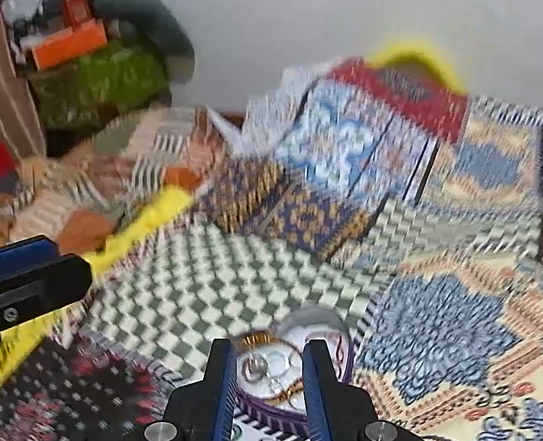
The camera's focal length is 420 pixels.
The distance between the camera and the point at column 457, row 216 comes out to fifty centimetres.
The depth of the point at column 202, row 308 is thirty-seven centimetres.
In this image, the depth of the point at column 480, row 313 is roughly thirty-two centimetres.
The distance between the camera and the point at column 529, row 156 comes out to sixty centimetres.
